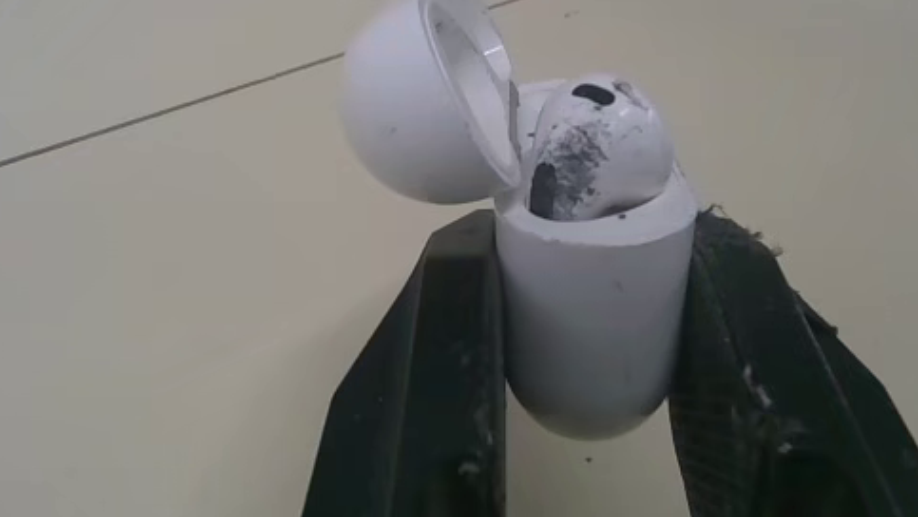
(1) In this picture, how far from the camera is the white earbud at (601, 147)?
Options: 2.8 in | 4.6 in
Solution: 2.8 in
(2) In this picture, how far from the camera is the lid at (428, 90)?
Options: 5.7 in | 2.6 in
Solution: 2.6 in
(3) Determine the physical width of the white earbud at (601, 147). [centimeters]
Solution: 1.4 cm
